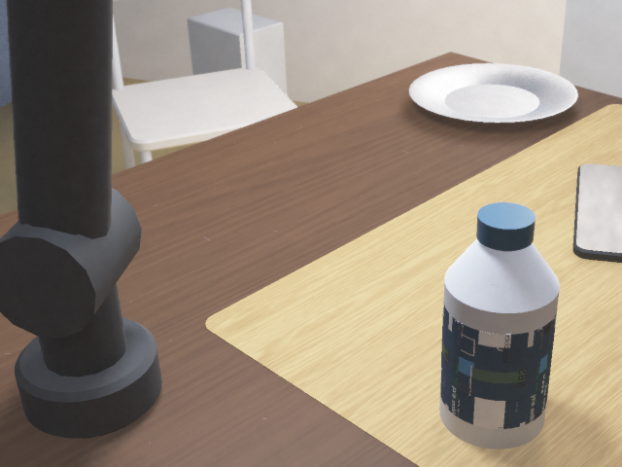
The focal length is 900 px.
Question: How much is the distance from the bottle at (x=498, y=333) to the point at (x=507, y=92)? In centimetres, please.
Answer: about 56.8 cm

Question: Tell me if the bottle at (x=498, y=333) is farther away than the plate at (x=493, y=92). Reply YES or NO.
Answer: NO

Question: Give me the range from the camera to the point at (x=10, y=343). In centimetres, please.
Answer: about 62.3 cm

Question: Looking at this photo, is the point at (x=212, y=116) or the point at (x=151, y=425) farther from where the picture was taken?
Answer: the point at (x=212, y=116)

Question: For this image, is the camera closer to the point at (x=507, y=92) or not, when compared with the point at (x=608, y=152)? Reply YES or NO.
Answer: NO

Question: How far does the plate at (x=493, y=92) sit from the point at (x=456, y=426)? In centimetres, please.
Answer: about 55.5 cm

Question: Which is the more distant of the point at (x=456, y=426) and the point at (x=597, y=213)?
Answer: the point at (x=597, y=213)

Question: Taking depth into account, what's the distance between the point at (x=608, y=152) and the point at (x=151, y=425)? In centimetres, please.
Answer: about 52.7 cm

